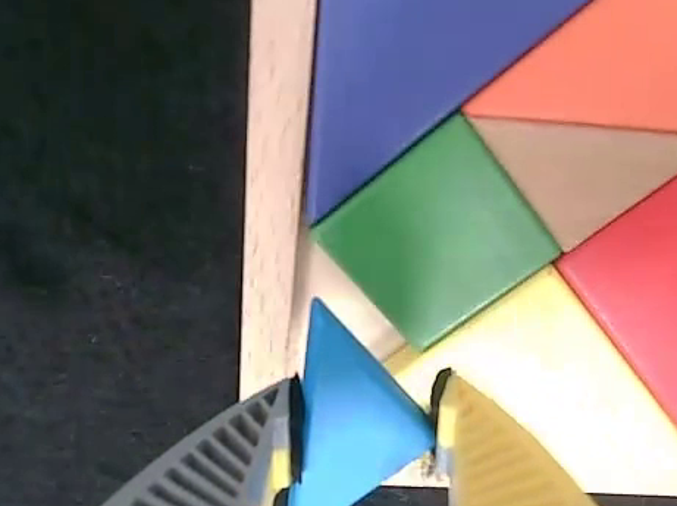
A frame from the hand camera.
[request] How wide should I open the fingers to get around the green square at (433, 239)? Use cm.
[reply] Approximately 3.5 centimetres.
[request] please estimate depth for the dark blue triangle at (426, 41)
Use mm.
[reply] Approximately 113 millimetres.
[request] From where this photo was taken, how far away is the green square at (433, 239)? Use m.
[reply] Approximately 0.129 metres.
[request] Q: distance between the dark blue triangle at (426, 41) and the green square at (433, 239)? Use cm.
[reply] Approximately 3.6 centimetres.
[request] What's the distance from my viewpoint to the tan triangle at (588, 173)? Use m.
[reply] Approximately 0.126 metres.
